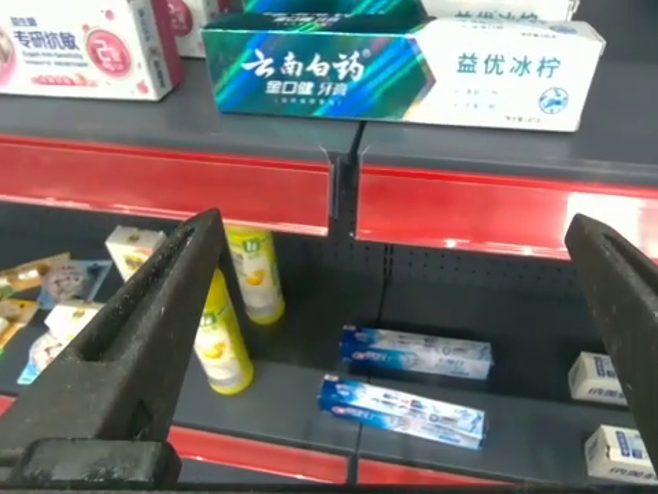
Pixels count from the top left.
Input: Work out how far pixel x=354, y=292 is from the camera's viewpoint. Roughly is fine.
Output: ~70 centimeters
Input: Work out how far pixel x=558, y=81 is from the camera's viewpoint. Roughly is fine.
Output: ~23 centimeters
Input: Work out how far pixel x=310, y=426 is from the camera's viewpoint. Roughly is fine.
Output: ~55 centimeters
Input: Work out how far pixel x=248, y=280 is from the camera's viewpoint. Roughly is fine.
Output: ~62 centimeters
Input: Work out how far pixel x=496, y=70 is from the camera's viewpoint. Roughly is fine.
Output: ~23 centimeters
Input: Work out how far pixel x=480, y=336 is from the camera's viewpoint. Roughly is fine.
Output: ~64 centimeters
